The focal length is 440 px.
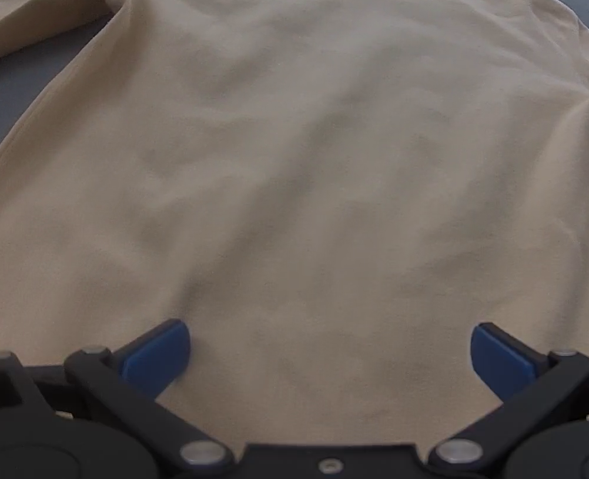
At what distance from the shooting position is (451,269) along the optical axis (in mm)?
168

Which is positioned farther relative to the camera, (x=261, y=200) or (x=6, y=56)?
(x=6, y=56)

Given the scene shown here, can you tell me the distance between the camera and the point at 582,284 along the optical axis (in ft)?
0.55

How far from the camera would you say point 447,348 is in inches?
5.96

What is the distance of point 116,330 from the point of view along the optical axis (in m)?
0.14

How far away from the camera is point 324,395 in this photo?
141 millimetres

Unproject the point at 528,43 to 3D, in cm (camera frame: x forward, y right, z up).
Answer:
(26.3, 16.9, 14.3)

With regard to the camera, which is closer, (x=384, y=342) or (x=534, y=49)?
(x=384, y=342)

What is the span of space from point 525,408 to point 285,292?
105 millimetres

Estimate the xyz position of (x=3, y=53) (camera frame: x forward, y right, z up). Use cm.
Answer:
(22.2, -19.6, 11.8)

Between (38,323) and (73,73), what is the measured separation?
5.07 inches

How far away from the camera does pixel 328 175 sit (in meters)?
0.19

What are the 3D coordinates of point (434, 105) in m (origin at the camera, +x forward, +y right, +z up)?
(0.216, 0.074, 0.071)

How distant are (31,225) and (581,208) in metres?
0.26

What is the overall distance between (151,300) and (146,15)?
17.6 centimetres

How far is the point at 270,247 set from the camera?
167mm

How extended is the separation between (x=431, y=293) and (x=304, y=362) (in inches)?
2.19

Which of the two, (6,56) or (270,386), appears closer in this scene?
(270,386)

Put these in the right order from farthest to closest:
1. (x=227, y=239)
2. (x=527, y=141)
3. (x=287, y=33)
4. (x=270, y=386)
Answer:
(x=287, y=33) → (x=527, y=141) → (x=227, y=239) → (x=270, y=386)

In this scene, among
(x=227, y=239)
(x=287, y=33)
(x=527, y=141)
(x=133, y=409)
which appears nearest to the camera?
(x=133, y=409)

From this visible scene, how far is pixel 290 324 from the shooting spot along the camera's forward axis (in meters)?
0.15

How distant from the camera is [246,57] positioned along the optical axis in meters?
0.22

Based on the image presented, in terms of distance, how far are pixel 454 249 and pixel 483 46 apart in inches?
6.53
